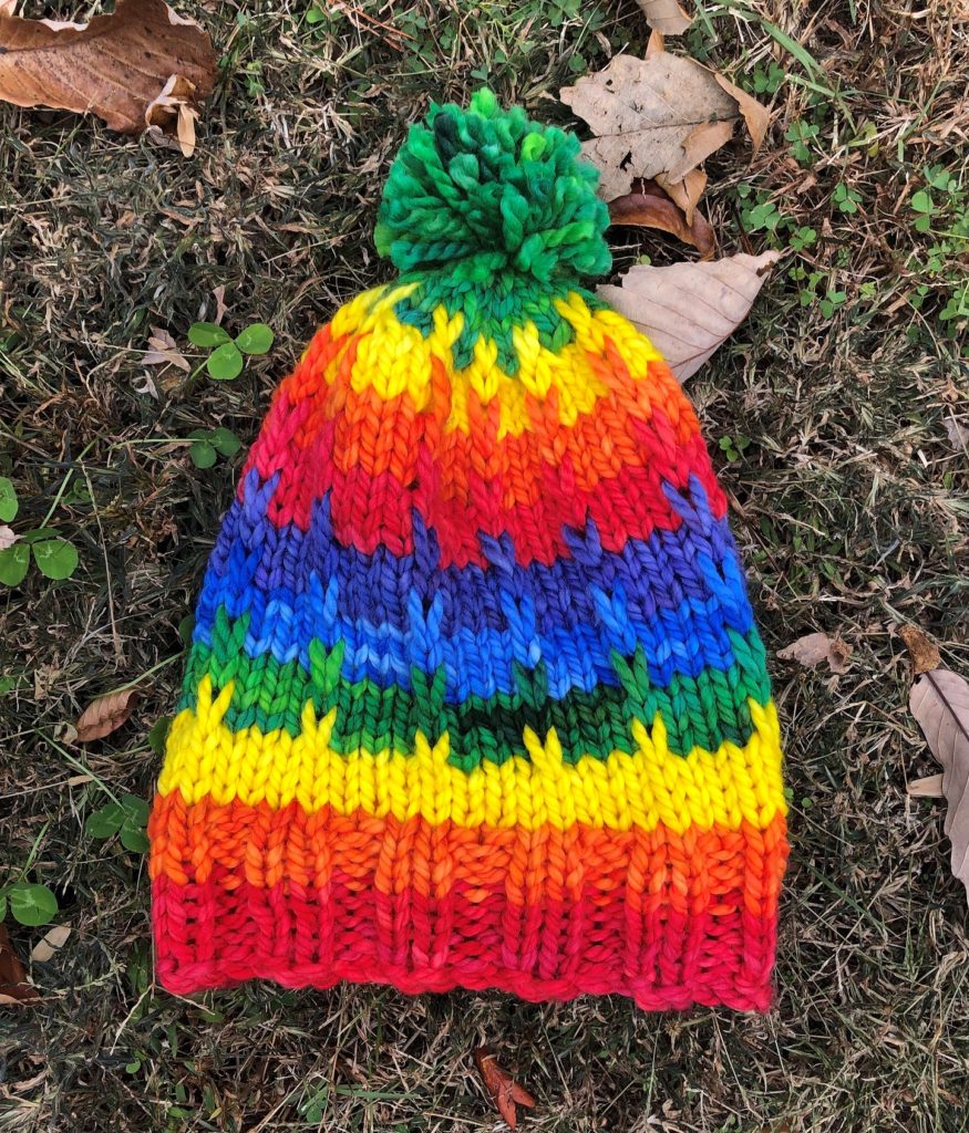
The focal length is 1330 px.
Width-wise, the knitted hat at <476, 635> comes in at 0.209 metres.
The estimate for the length of the knitted hat at <476, 635> is 0.327 metres.
A gripper closing on the green pompom at <493, 198> needs an opening of about 0.082 metres.
Measured in 3D, the distance from the green pompom at <493, 198> to the knitted hat at <476, 635> is 0.160 metres.
